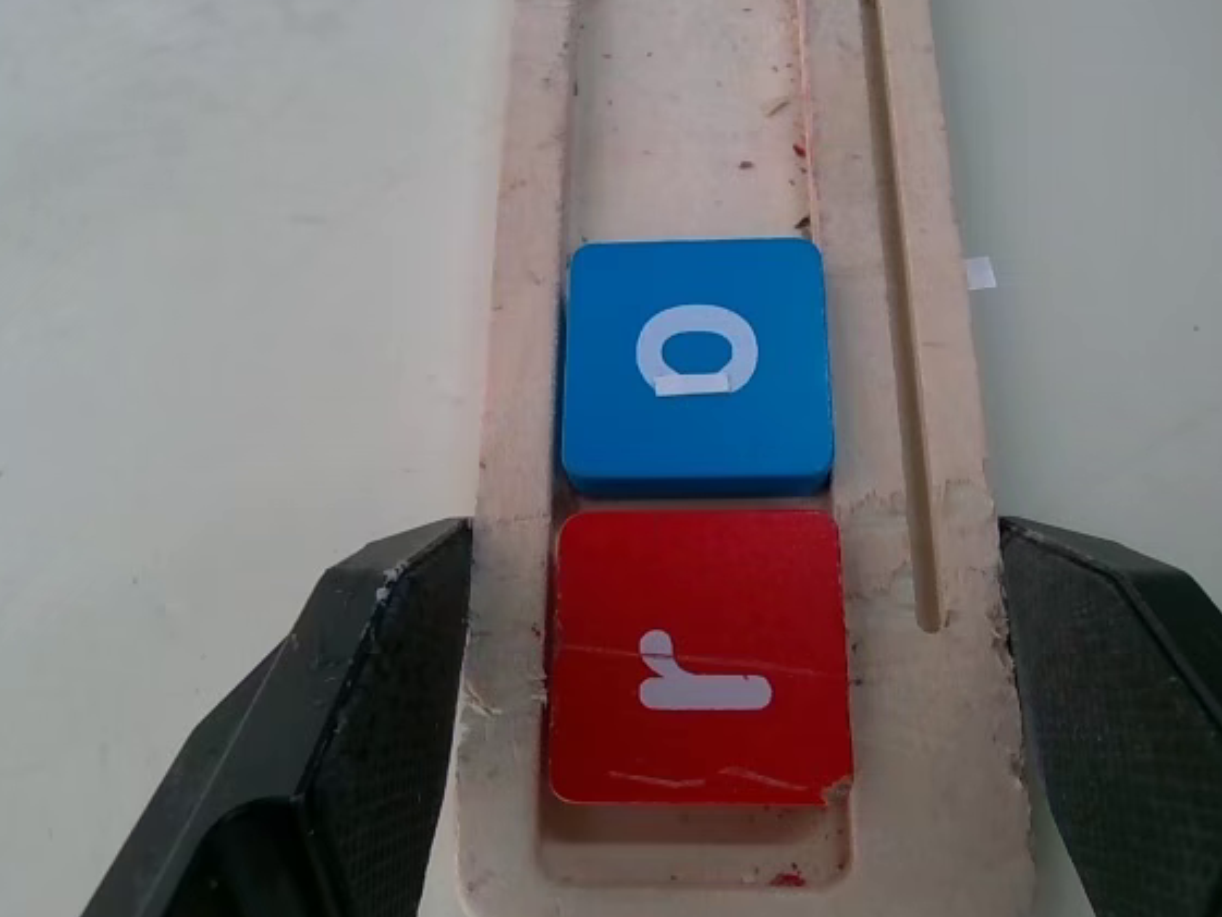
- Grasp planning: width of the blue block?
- 1.2 in
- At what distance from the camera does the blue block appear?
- 3.9 in
